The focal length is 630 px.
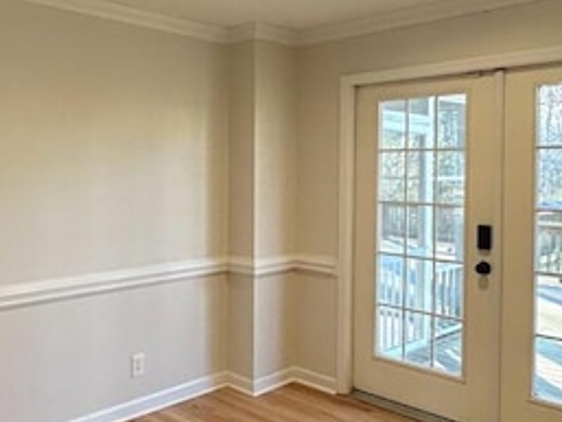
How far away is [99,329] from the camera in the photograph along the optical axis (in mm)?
3481

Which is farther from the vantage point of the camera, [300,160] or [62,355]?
[300,160]

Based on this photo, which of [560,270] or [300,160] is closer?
[560,270]

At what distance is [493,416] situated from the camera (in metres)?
3.56

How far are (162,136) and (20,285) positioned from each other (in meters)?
1.22

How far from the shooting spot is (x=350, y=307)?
4.13 m

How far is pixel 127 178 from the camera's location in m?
3.57

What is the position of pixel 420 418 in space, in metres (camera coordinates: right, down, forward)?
(0.78, 1.18, 3.81)

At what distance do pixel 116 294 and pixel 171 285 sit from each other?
406 millimetres

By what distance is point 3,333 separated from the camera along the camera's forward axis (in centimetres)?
304

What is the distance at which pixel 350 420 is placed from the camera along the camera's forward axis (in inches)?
148

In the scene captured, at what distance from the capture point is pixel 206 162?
4044 millimetres

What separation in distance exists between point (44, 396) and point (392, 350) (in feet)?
6.75

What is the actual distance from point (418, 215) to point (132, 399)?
1.99 metres

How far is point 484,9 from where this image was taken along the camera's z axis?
3404 mm

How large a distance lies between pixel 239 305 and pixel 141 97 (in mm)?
1504

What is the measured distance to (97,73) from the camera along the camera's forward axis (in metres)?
3.37

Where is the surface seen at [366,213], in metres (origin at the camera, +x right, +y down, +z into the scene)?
(0.51, 0.00, 4.03)

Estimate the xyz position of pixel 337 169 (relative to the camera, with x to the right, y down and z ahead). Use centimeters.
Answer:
(34, -28, 408)

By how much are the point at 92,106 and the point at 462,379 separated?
100 inches
